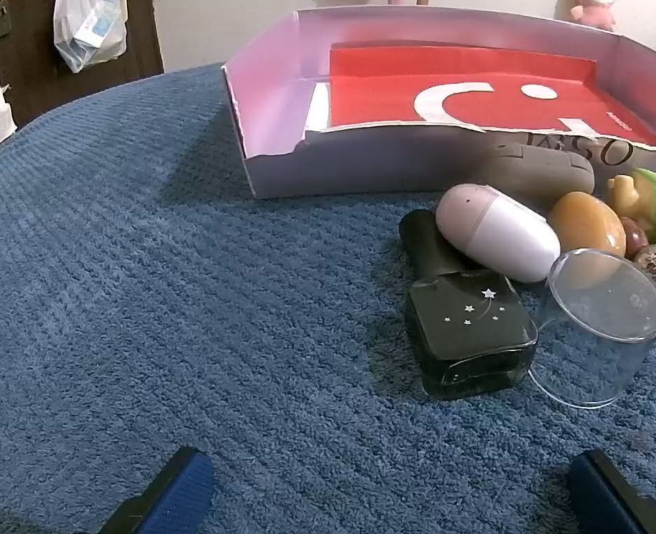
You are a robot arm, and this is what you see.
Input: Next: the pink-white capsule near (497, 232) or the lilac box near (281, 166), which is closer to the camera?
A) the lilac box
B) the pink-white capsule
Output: B) the pink-white capsule
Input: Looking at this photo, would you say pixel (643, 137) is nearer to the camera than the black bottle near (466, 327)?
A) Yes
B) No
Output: B) No
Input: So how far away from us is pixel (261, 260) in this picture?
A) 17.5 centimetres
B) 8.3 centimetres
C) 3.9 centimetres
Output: A) 17.5 centimetres
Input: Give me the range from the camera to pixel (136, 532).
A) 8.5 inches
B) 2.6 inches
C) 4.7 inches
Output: B) 2.6 inches
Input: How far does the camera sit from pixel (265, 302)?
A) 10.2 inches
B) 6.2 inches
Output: B) 6.2 inches
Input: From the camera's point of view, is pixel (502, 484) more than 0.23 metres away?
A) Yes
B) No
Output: B) No
